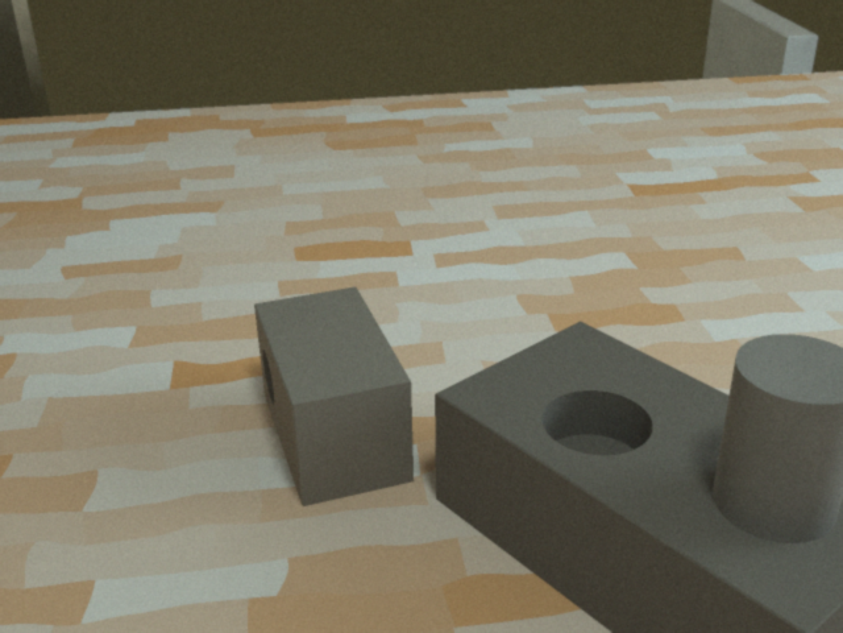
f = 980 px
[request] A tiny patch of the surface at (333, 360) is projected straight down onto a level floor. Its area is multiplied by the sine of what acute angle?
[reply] ~90 degrees
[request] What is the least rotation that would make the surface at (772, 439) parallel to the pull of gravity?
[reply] ~0 degrees
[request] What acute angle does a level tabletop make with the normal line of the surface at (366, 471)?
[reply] ~0 degrees
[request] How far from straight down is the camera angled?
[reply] ~60 degrees
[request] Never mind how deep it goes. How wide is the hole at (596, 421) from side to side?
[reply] ~1.3 inches
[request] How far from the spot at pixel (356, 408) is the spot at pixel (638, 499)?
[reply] ~4.0 inches
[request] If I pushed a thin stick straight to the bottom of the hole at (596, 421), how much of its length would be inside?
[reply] ~0.7 inches
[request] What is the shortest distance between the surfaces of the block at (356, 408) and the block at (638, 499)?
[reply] ~0.5 inches
